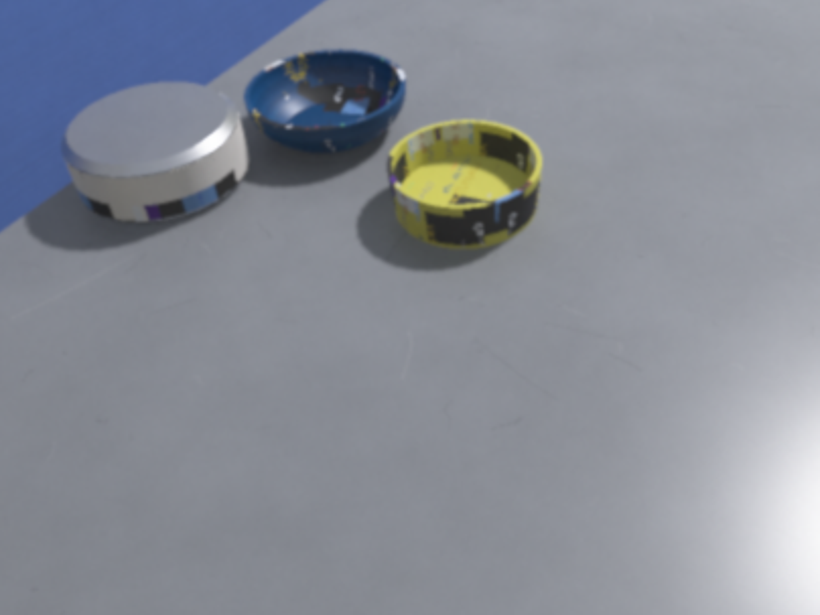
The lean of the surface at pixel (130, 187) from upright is 0°.
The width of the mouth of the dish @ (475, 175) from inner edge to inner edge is 2.7 inches.
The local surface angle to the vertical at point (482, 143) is 4°.
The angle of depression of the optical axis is 44°.
